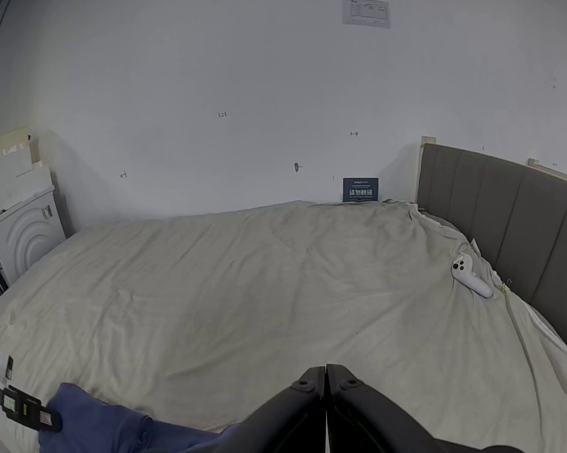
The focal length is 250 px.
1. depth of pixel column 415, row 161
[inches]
42.6
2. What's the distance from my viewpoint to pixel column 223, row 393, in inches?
12.5
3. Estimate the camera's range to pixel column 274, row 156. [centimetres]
114.7
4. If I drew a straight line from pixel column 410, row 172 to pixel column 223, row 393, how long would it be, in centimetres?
120.6
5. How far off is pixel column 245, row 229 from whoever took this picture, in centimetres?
91.5
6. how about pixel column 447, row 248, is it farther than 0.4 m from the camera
yep
